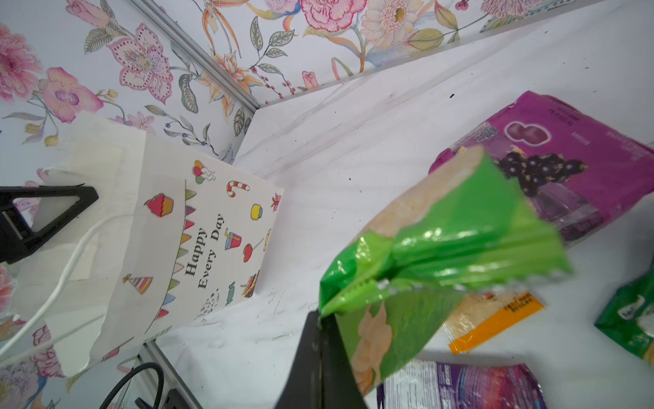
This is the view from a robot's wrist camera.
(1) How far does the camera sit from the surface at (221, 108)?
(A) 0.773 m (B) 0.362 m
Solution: (A)
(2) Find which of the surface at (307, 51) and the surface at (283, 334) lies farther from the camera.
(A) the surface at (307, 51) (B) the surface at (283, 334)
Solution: (A)
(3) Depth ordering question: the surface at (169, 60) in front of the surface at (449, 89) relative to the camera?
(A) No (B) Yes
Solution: (A)
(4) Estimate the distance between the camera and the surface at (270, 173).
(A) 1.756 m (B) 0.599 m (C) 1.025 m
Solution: (B)
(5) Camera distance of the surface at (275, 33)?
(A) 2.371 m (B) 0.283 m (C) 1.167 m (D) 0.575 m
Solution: (D)
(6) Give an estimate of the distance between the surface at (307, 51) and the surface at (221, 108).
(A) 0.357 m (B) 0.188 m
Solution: (A)
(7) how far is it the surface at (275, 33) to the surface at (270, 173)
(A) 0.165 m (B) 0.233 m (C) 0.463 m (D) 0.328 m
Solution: (D)
